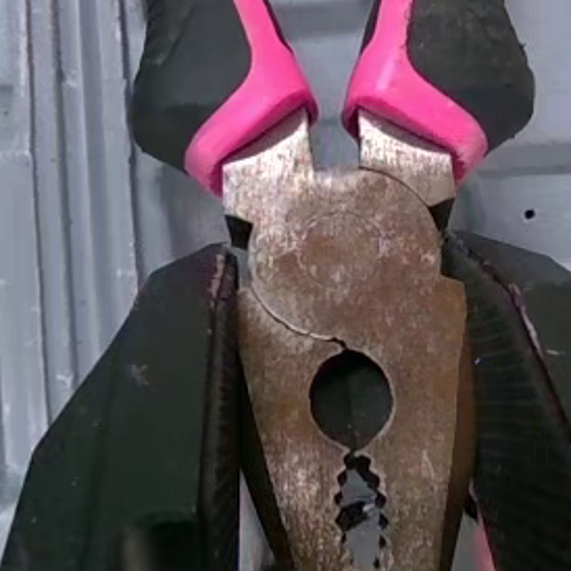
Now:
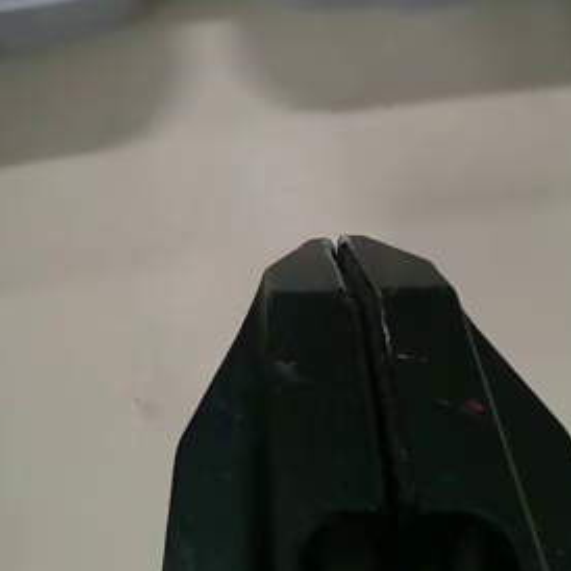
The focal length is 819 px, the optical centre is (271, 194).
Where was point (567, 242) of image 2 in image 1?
out of view
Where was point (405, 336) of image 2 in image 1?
on the gripper
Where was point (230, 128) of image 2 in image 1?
out of view
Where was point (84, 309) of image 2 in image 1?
out of view
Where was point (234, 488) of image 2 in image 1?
on the gripper
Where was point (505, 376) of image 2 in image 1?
on the gripper
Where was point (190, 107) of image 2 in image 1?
out of view
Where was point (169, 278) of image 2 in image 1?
out of view
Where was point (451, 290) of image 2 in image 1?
on the gripper
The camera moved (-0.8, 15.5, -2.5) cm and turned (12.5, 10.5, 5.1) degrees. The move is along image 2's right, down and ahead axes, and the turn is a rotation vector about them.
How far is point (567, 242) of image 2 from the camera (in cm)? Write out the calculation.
Same point in image 1: out of view, so can't triangulate
Depth by eye ≈ 12.8 cm
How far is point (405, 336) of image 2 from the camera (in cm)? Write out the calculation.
Same point in image 1: it moves with the camera, so can't triangulate
Depth by eye ≈ 7.0 cm
